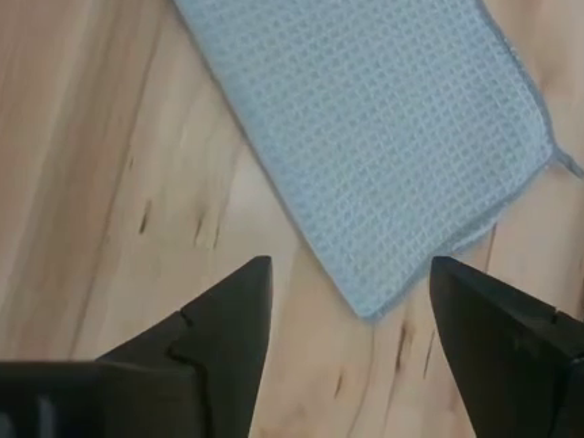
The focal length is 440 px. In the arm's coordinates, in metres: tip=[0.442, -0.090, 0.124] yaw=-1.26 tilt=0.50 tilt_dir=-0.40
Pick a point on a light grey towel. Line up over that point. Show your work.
Light grey towel: at (385, 99)
Where the gripper would land: (247, 235)
Offset right in the image ≈ 0.082 m
Offset up in the image ≈ 0.079 m
Image right, in the arm's axes = (cos(yaw), sin(yaw)) = (cos(-1.26), sin(-1.26)) = (0.306, -0.952)
Image up, in the arm's axes = (-sin(yaw), cos(yaw)) = (0.952, 0.306)
Move = offset right · image right + offset up · image up = 0.082 · (0.306, -0.952) + 0.079 · (0.952, 0.306) = (0.100, -0.054) m
Target = tip + move = (0.442, -0.090) + (0.100, -0.054) = (0.542, -0.144) m
Distance to move = √(0.100² + (-0.054)²) = 0.114 m
Lined up before the move (within 0.02 m)? 0.114 ≥ 0.02, so no
